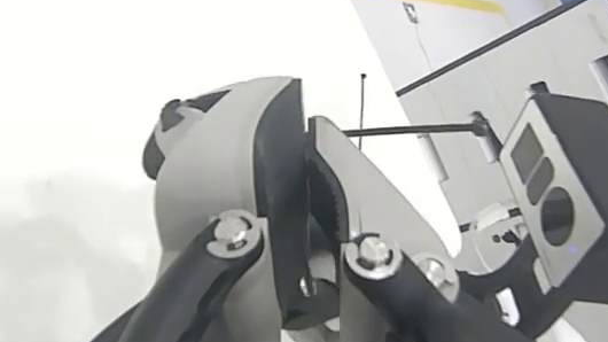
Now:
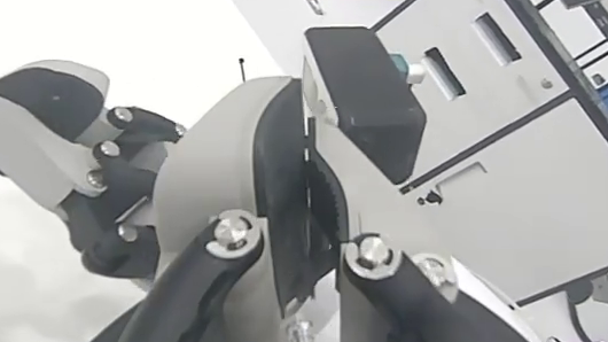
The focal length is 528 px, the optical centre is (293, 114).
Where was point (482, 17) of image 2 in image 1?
[603, 59]
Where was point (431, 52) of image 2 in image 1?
[541, 86]
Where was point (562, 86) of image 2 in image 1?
out of view
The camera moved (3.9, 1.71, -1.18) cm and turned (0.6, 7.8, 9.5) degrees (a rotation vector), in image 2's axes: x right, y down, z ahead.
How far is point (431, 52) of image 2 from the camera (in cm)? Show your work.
In image 1: (541, 86)
Lens distortion: small
With the camera's turn undone = (541, 86) rotated by (-0.6, -7.8, -9.5) degrees = (451, 60)
Shift in x = 451 − 431 = 20 px
Pixels from centre = 451 − 293 = 158 px
Depth = (focal length × move right − pixels from centre × move ahead) ÷ shift = (528 × 3.9 − 158 × (-1.18)) ÷ 20 = (2059.2 − (-186.44)) ÷ 20 = 2245.64 ÷ 20 = 112.3 cm
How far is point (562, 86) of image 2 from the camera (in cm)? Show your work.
In image 1: out of view, so can't triangulate
Depth by eye ≈ 96.4 cm
